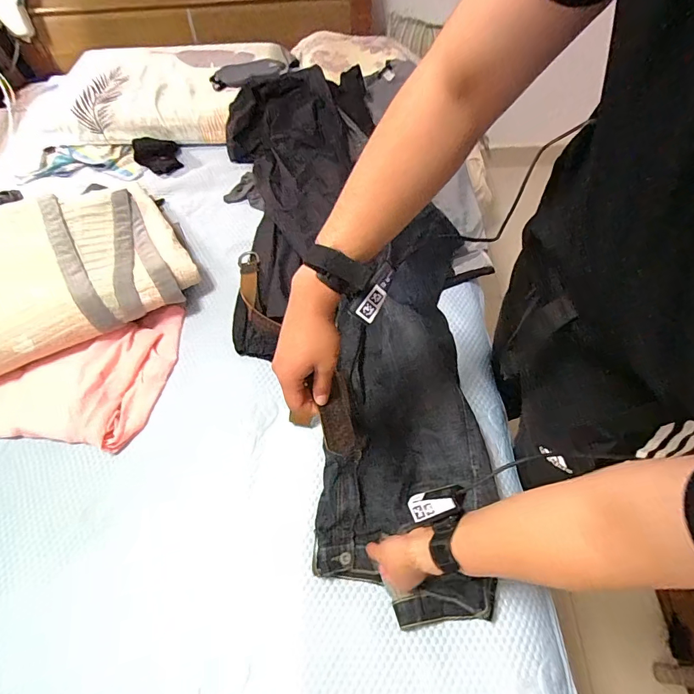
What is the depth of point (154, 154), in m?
1.15
